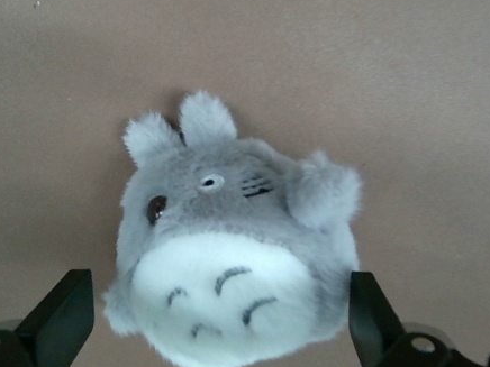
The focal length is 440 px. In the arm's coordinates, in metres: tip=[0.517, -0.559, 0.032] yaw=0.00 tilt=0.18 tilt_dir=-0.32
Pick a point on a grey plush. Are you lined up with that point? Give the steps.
Grey plush: at (228, 250)
Going straight down, the gripper lands at: (221, 296)
Error right in the image ≈ -0.001 m
Error up in the image ≈ 0.034 m
Image right, in the arm's axes = (cos(yaw), sin(yaw)) = (cos(0.00), sin(0.00)) = (1.000, 0.000)
Image up, in the arm's axes = (-sin(yaw), cos(yaw)) = (0.000, 1.000)
Move = error right * image right + error up * image up = -0.001 * (1.000, 0.000) + 0.034 * (0.000, 1.000) = (-0.001, 0.034) m
New position = tip + move = (0.517, -0.559) + (-0.001, 0.034) = (0.516, -0.525) m
Distance to move = sqrt((-0.001)^2 + 0.034^2) = 0.034 m
Lined up (within 0.02 m)? 0.034 >= 0.02, so no
